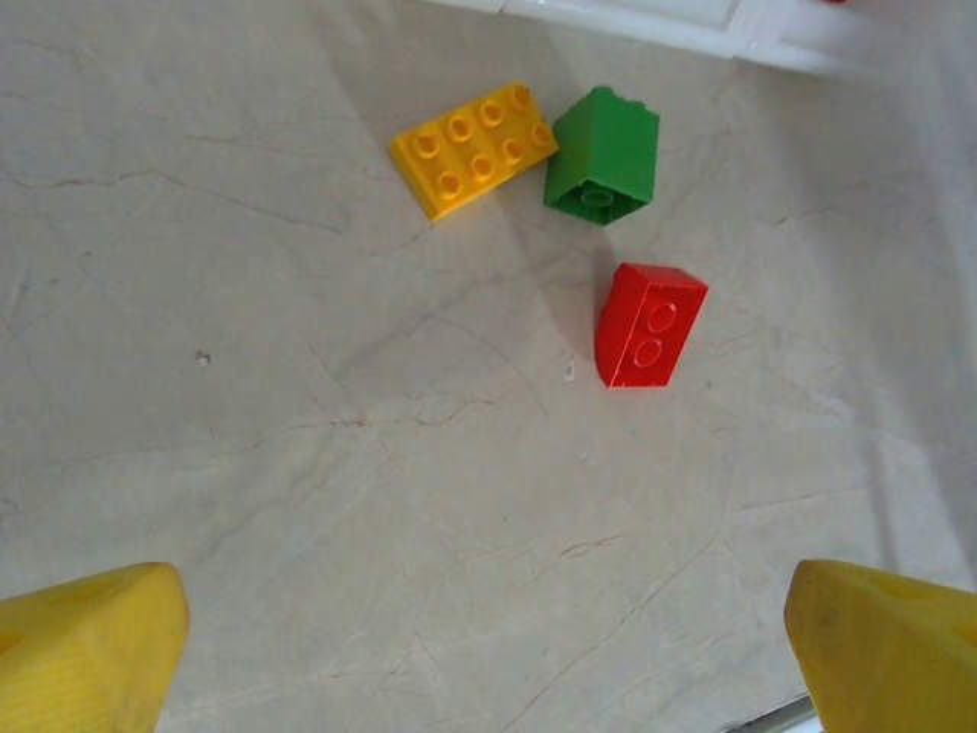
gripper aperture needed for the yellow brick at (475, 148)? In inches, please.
roughly 1.2 in
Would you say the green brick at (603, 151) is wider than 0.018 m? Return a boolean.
true
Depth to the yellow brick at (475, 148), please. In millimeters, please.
roughly 226 mm
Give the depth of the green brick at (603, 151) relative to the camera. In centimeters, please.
roughly 22.5 cm
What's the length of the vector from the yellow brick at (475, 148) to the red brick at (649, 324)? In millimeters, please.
roughly 96 mm
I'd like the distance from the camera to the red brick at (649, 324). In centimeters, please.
roughly 23.7 cm
